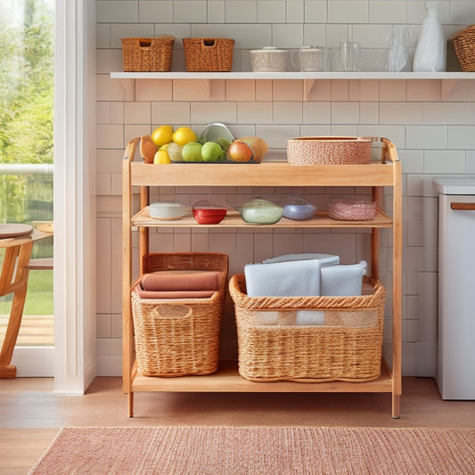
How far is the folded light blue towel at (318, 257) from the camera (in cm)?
344.9
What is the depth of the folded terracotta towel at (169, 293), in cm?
323.8
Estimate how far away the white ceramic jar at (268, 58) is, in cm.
343.9
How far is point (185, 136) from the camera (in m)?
3.500
